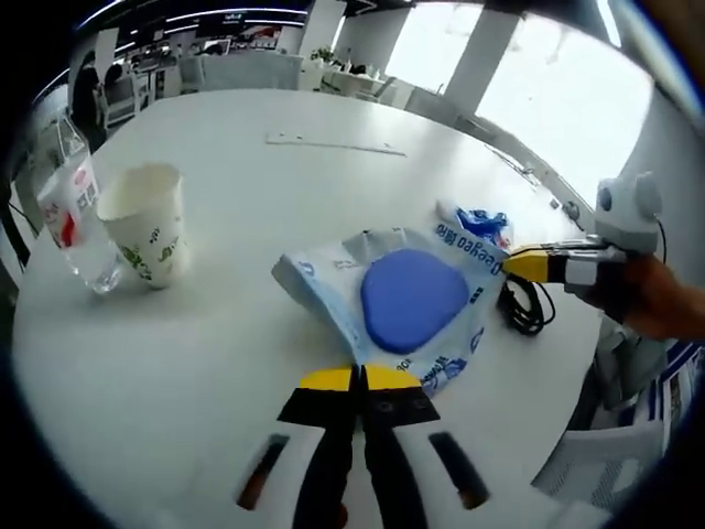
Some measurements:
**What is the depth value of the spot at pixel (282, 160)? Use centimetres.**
Its depth is about 31.1 cm.

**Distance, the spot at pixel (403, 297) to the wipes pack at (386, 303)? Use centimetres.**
1.6 cm or so.

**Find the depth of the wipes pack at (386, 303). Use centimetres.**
It's roughly 15.1 cm from the lens.

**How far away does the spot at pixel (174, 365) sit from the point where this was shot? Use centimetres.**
About 11.0 cm from the camera.

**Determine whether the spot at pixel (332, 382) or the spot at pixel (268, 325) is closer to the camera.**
The spot at pixel (332, 382) is the nearer one.

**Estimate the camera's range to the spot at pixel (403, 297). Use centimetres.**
It's roughly 16.0 cm from the lens.

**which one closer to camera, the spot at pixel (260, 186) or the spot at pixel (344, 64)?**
The spot at pixel (260, 186) is nearer.

